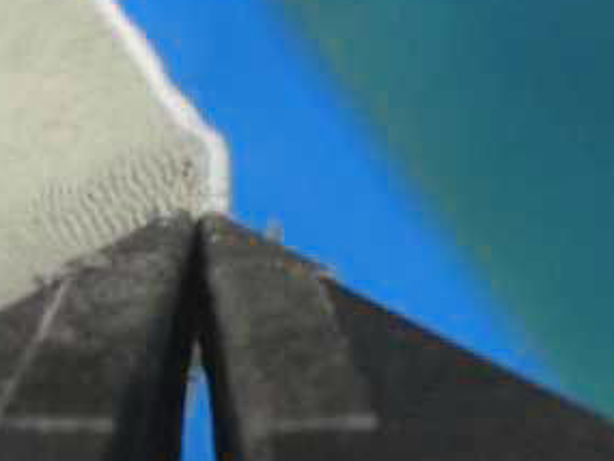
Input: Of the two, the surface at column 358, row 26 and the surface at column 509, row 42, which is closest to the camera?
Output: The surface at column 509, row 42
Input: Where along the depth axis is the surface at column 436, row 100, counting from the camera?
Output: About 536 millimeters
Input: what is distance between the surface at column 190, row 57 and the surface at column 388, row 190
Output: About 107 millimeters
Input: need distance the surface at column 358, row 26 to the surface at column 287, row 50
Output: About 47 millimeters
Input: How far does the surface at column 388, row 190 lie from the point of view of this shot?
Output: About 565 millimeters
